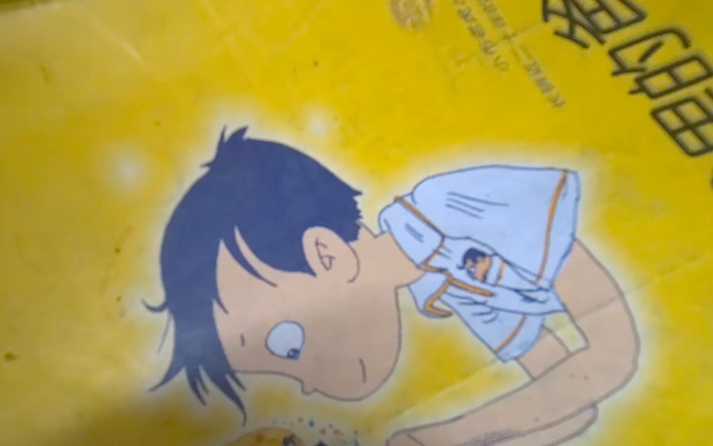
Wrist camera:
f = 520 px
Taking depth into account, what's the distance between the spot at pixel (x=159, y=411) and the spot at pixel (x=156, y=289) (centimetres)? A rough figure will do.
around 2 cm
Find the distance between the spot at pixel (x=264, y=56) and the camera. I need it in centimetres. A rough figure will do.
around 12 cm
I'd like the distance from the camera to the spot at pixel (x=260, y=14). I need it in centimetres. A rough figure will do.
around 13 cm
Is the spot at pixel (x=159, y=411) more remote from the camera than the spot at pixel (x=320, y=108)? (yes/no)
no
